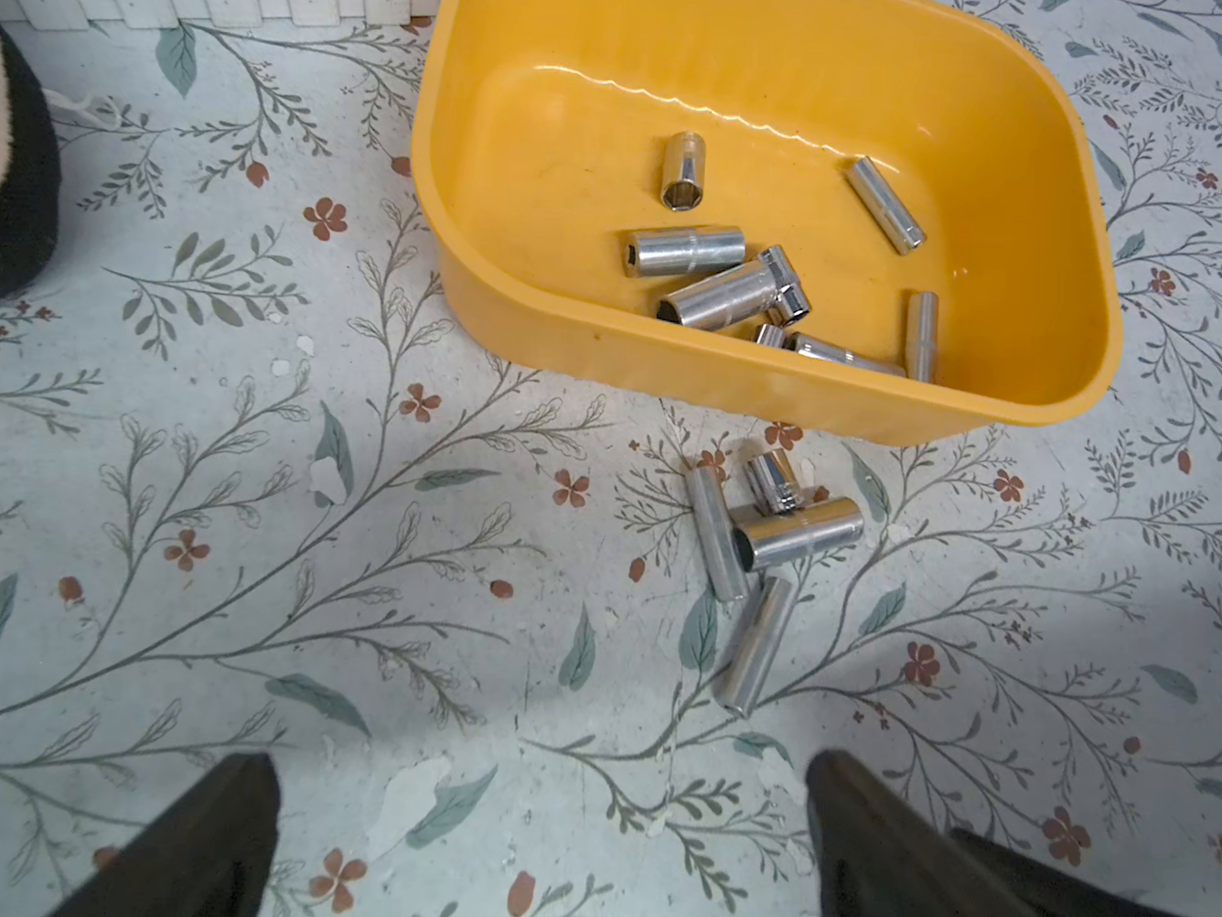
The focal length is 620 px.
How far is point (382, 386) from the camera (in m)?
0.223
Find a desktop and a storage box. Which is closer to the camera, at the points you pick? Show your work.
Desktop: pixel (97, 559), depth ≈ 19.1 cm
Storage box: pixel (575, 16), depth ≈ 25.7 cm
Comparison: 19.1 < 25.7
Closer to the camera: desktop
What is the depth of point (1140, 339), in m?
0.300
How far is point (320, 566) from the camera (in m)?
0.202
